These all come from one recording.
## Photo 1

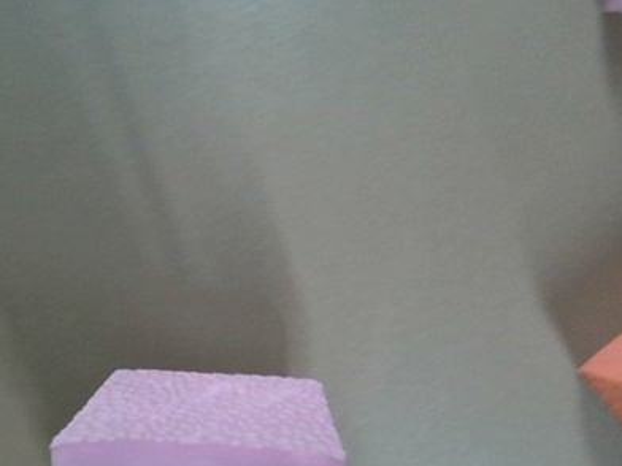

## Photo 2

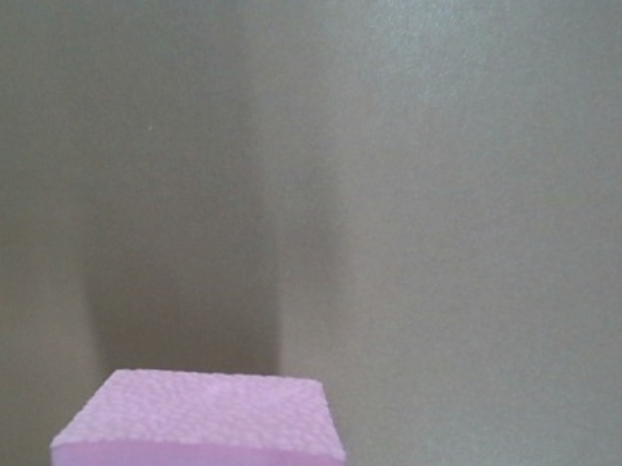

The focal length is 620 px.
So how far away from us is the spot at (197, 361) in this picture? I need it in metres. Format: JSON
{"estimate_m": 0.229}
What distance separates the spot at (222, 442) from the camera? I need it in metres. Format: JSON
{"estimate_m": 0.118}
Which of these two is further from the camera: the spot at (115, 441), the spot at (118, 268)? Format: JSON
{"estimate": "spot at (118, 268)"}
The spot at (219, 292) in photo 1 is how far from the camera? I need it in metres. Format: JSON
{"estimate_m": 0.194}
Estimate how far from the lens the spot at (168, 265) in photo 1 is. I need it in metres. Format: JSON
{"estimate_m": 0.193}
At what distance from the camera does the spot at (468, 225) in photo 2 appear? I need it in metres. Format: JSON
{"estimate_m": 0.228}
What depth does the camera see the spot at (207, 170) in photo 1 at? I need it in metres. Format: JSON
{"estimate_m": 0.195}
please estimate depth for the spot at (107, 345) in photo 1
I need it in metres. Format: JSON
{"estimate_m": 0.190}
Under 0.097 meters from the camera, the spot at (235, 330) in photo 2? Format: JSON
{"estimate": false}
